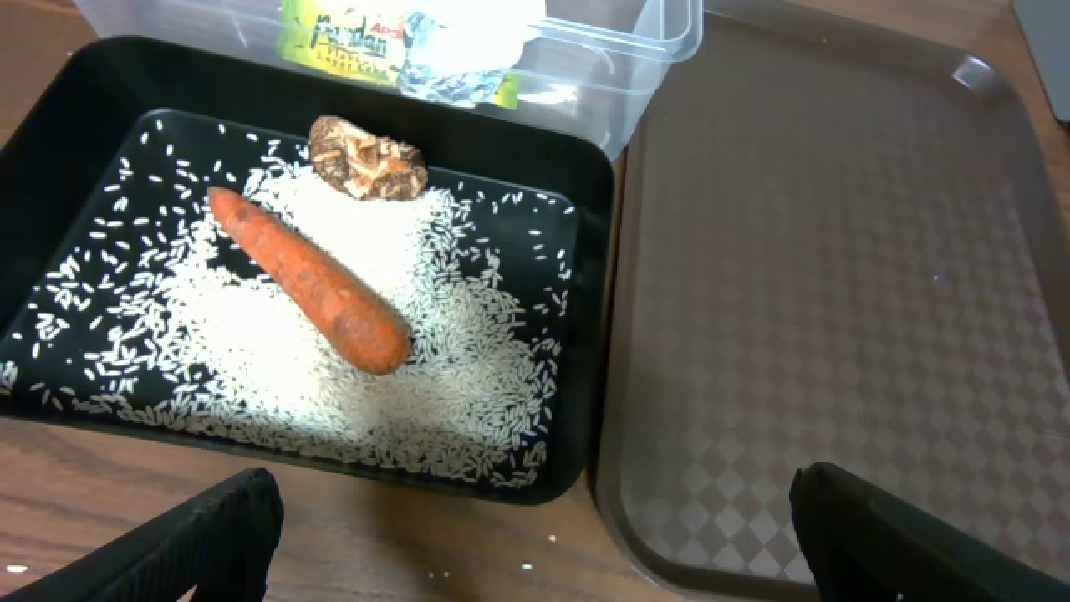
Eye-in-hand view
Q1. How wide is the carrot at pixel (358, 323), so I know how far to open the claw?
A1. 24 mm

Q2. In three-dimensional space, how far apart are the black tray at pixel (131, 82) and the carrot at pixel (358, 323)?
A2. 188 mm

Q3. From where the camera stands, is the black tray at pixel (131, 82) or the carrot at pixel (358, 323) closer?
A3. the carrot

